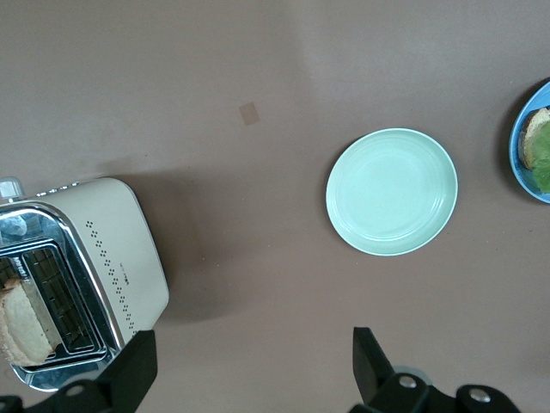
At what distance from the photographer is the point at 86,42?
1.589 ft

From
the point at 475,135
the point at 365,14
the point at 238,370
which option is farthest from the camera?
the point at 238,370

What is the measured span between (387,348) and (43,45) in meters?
0.747

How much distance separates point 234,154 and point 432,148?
300mm

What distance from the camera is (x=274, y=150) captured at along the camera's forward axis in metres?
0.517

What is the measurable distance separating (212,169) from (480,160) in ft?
1.370

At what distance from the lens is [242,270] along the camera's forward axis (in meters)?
0.574

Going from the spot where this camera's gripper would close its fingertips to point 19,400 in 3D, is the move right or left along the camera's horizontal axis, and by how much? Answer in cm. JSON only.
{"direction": "left", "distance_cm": 6.7}

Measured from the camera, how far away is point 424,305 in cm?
58.1

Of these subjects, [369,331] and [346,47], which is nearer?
[369,331]

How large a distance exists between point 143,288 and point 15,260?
0.521ft

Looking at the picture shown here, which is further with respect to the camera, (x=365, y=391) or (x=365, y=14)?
(x=365, y=14)

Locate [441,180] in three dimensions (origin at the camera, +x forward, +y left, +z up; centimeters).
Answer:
(51.1, -25.2, 4.6)

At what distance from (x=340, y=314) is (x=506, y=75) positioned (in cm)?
45.3

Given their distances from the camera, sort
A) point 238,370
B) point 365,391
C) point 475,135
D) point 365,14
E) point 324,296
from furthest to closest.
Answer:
point 238,370, point 324,296, point 475,135, point 365,14, point 365,391

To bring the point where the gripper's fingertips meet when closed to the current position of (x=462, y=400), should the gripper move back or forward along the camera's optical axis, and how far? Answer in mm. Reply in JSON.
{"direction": "back", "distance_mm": 70}

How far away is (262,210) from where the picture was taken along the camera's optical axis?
544mm

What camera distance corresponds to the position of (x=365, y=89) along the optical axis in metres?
0.489

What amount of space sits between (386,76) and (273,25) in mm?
178

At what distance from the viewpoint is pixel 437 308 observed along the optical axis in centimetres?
58.1

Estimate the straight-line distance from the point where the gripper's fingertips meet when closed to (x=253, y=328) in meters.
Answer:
0.468

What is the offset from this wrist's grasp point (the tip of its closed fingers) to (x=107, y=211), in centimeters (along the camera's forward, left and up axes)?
(28.1, 21.8, 6.1)

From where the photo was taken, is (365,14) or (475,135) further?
(475,135)

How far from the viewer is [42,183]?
21.41 inches

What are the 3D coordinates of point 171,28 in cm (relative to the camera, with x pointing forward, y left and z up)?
(47.6, 15.3, 26.1)

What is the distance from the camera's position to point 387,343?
0.604 metres

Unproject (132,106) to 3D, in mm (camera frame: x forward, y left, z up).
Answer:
(506, 222, 159)
